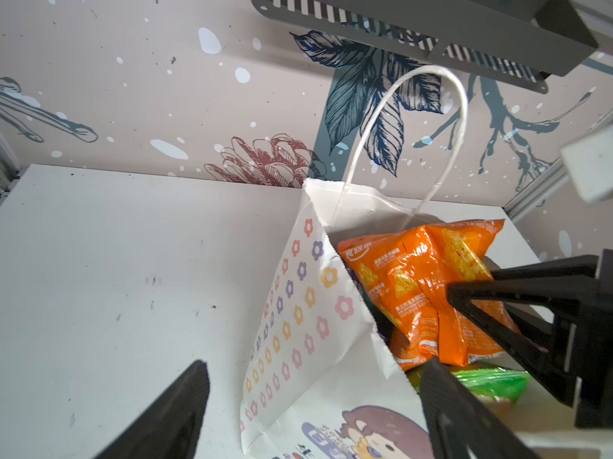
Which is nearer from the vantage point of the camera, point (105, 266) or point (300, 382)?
point (300, 382)

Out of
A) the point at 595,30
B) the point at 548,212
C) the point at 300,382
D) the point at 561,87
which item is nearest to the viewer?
the point at 300,382

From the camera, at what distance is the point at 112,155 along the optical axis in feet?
1.618

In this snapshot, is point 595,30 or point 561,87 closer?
point 595,30

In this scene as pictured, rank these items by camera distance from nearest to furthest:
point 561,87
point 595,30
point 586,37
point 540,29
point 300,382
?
point 300,382 → point 540,29 → point 586,37 → point 595,30 → point 561,87

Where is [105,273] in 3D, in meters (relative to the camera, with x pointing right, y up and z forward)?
(-0.296, -0.061, 0.392)

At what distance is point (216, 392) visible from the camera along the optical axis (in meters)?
0.340

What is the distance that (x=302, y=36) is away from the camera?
394 mm

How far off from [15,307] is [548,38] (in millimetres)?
703

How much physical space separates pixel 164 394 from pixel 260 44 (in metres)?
0.447

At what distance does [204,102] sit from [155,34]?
0.339 feet

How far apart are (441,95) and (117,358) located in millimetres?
663

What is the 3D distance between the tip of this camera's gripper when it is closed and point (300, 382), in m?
0.129

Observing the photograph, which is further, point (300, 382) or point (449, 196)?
point (449, 196)

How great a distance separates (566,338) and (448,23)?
0.274 metres

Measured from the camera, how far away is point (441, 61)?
28.8cm

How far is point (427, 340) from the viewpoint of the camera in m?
0.195

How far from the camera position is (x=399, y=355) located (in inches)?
7.97

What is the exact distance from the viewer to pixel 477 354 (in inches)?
7.58

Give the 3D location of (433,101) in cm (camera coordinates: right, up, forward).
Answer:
(25.3, 23.9, 50.4)

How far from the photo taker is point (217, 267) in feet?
1.436

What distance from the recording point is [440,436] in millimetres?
82

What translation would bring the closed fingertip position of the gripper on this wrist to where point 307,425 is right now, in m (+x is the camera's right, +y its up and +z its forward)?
(0.000, -0.100, 0.119)

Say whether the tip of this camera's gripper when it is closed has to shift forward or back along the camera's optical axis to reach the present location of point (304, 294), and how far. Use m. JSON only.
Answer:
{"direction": "forward", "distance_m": 0.108}

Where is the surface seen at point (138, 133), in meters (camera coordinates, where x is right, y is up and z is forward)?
(-0.301, 0.163, 0.470)

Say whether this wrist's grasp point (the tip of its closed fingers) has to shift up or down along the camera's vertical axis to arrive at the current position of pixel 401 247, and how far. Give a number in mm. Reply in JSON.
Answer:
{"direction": "up", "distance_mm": 36}

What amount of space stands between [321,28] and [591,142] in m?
0.238
